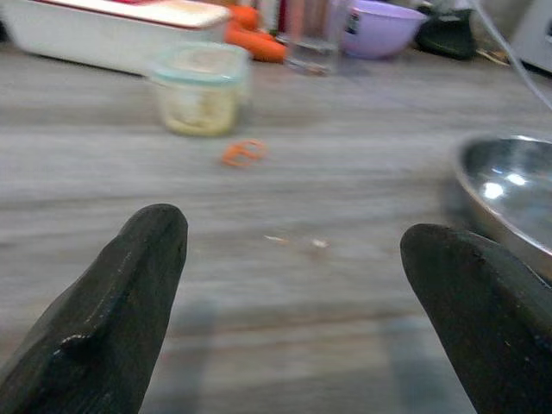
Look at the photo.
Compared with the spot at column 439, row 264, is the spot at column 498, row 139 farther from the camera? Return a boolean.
True
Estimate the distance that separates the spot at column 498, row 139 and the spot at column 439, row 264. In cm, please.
18.4 centimeters
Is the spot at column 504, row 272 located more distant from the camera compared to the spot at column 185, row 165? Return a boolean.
False
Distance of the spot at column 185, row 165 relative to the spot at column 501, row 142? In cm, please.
20.4 centimeters
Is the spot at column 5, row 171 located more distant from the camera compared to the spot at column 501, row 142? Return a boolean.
False
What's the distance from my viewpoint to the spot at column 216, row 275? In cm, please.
15.1 centimeters
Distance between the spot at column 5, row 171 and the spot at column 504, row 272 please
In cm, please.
23.5 centimeters
